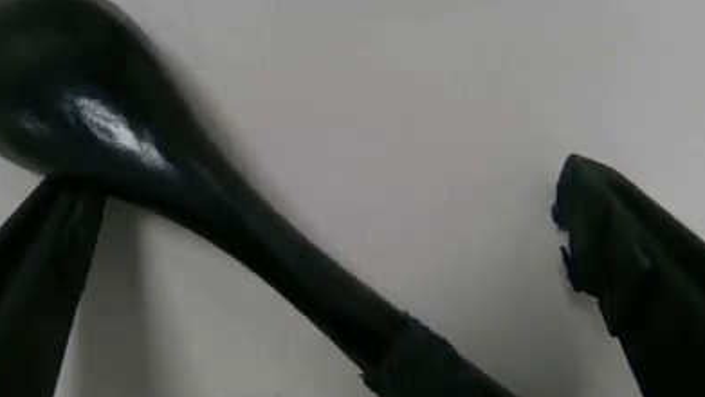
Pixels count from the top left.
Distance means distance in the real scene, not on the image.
Q1. How far do you reckon the spot at x=325, y=183 is from the spot at x=604, y=100?
A1. 0.070 meters.

Q2. I'm trying to figure out if the spot at x=51, y=80 or the spot at x=325, y=183 is closer to the camera. Which?
A2. The spot at x=51, y=80.

Q3. which is nearer, the spot at x=687, y=291 or the spot at x=586, y=49
A3. The spot at x=687, y=291.

Q4. From this vantage point, how far off is the spot at x=604, y=100?
A4. 0.145 meters.

Q5. Are the camera and the spot at x=347, y=226 separated by more than 0.1 meters? Write 1 for yes and 0 for no.
A5. 1

Q6. Need depth of the spot at x=206, y=248 from the camera.
A6. 0.126 meters.

